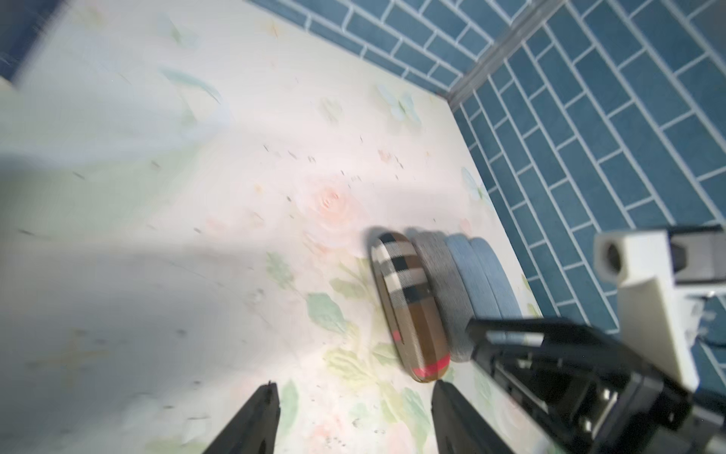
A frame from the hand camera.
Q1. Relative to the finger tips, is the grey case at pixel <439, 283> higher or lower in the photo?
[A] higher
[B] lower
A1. [A] higher

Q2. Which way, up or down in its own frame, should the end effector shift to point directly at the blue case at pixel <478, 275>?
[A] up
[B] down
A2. [B] down

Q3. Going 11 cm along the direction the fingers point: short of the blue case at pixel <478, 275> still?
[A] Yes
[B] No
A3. [A] Yes

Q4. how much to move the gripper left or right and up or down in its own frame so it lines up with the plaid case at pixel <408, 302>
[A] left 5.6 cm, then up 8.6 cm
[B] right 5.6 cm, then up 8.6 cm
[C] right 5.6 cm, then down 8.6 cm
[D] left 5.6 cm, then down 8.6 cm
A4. [C] right 5.6 cm, then down 8.6 cm

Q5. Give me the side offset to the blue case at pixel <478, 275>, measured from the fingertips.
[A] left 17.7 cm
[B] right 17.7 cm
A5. [B] right 17.7 cm

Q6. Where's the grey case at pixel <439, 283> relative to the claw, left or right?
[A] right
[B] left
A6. [A] right

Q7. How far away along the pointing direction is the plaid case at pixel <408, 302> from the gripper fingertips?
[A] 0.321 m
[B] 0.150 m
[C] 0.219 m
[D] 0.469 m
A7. [B] 0.150 m

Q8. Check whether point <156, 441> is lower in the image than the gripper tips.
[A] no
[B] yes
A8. [B] yes

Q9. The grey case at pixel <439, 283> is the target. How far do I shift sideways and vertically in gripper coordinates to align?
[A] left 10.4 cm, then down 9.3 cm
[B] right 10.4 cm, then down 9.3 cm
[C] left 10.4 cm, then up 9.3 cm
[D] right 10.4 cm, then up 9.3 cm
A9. [B] right 10.4 cm, then down 9.3 cm

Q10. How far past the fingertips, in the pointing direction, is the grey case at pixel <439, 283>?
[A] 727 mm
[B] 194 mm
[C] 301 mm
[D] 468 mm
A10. [B] 194 mm

